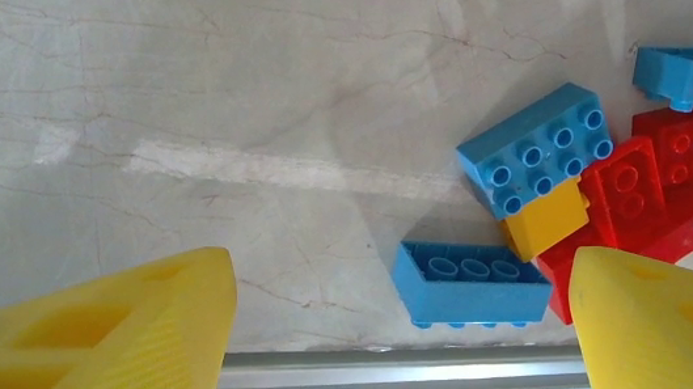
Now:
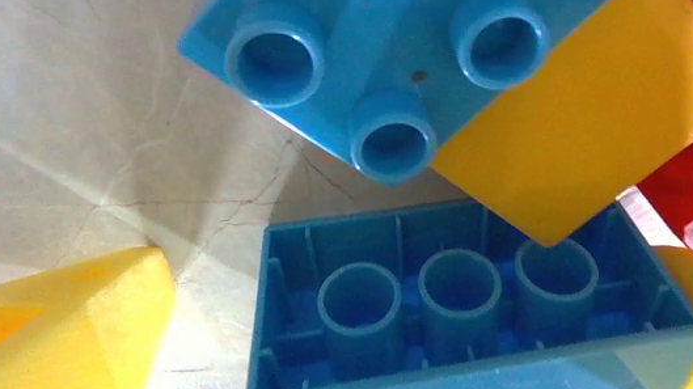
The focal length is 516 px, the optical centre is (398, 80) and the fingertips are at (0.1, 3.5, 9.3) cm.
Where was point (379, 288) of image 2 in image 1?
[448, 265]
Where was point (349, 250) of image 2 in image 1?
[434, 253]
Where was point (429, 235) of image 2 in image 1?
[459, 253]
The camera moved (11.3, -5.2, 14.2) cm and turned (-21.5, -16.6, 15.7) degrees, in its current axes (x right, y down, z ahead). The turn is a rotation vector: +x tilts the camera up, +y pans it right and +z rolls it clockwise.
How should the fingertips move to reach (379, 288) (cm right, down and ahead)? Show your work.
Match in image 1: (448, 265)
Lens distortion: small
Corrected for the turn = (448, 265) rotated by (21.5, 16.6, -15.7) degrees = (625, 30)
Disparity in y = 30 - 288 = -258 px
Pixels from centre = 30 - 80 = -50 px
Depth = (focal length * move down - pixels from centre * move ahead) / disparity = (516 * (-5.2) - (-50) * 14.2) / (-258) = (-2683.2 - (-710)) / (-258) = -1973.2 / (-258) = 7.6 cm
Right of the camera = (x - centre x) * depth / focal length = (379 - 398) * 7.6 / 516 = -0.3 cm
Down from the camera = (y - centre y) * depth / focal length = (288 - 80) * 7.6 / 516 = 3.1 cm
From the fingertips = (right, down, depth) - fingertips = (-0.3, 3.1, 7.6) - (0.1, 3.5, 9.3) = (-0.4, -0.4, -1.7) cm
Between the fingers? maybe
